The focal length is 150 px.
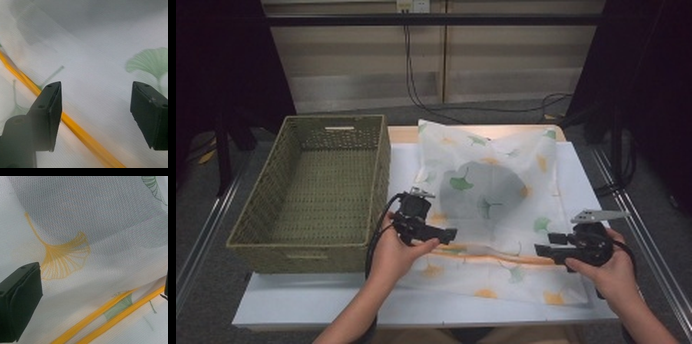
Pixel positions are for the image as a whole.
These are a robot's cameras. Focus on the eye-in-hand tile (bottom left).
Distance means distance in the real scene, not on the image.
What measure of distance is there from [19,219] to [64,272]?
2.97 inches

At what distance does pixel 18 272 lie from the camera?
81 millimetres

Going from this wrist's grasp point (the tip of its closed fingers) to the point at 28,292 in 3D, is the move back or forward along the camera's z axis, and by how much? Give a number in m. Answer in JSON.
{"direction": "back", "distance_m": 0.037}

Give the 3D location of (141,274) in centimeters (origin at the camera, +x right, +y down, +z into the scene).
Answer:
(6.7, 1.7, 17.4)

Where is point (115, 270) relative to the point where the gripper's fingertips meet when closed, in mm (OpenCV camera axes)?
(22, 5, 54)

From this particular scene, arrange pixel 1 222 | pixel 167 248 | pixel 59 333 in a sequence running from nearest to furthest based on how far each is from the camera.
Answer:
pixel 59 333
pixel 1 222
pixel 167 248

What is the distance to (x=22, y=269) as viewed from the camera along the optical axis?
0.281ft

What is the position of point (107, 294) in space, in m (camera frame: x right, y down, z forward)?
(0.024, 0.035, 0.155)

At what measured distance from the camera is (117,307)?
15.2 centimetres

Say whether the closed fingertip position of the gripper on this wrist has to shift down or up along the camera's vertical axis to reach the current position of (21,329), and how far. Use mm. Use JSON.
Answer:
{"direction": "down", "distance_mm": 24}

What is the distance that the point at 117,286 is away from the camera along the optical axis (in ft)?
0.528

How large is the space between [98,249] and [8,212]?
0.106 meters

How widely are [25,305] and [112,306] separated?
100 millimetres

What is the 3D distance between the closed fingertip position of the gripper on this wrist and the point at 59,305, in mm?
55

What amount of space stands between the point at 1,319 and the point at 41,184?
0.580 feet

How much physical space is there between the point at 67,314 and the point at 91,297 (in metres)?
0.028

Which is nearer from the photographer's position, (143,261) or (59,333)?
(59,333)

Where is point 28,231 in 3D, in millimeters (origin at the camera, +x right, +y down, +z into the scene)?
(-58, -31, 161)

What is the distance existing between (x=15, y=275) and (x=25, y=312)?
0.019 meters

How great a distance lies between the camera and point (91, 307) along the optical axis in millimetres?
146

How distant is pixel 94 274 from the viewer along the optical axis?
16.1 centimetres

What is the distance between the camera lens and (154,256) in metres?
0.188

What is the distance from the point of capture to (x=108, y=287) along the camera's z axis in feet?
0.519

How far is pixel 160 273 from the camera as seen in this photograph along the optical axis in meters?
0.181

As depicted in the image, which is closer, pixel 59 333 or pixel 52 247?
pixel 59 333

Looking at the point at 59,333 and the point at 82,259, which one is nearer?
the point at 59,333

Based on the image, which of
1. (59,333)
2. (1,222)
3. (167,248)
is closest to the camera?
(59,333)
